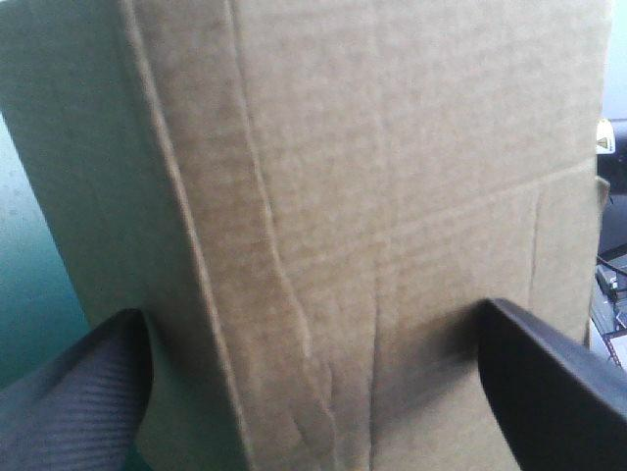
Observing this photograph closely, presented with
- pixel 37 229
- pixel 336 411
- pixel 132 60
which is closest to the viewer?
pixel 132 60

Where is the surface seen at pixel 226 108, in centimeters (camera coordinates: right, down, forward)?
(-1.4, -1.7, 8.1)

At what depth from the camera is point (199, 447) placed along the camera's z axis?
0.420 ft

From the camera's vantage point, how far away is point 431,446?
5.10 inches

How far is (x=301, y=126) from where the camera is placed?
0.285 ft

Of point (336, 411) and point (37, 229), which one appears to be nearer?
point (336, 411)

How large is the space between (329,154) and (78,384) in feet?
0.200

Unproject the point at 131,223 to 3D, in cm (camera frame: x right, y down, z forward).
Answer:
(-3.7, 0.3, 10.3)

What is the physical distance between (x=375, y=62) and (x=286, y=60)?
18 mm

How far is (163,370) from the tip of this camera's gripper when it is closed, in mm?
41

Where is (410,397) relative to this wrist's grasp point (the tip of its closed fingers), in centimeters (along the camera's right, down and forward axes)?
(2.3, 1.4, 0.0)

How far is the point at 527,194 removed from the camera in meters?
0.117

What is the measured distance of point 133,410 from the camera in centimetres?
10.9

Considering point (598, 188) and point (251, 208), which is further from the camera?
point (598, 188)

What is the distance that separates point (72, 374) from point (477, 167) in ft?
0.297

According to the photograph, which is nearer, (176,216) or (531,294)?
(176,216)

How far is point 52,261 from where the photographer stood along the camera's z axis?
335mm

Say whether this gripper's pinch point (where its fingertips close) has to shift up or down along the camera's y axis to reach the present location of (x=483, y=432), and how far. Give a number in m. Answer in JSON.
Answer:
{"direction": "down", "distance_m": 0.031}

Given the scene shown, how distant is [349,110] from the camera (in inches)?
3.55

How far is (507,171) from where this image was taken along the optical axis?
0.368ft

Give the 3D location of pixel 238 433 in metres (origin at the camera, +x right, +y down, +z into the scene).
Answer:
(-0.015, 0.046, 0.102)

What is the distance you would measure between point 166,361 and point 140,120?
0.221ft

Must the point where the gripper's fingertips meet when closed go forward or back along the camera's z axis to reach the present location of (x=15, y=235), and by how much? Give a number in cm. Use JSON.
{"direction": "forward", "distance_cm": 20.2}

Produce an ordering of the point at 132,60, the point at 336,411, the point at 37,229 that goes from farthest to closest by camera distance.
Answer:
the point at 37,229
the point at 336,411
the point at 132,60

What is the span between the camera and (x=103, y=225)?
4.68 inches

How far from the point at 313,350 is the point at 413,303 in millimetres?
26

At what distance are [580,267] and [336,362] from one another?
76 mm
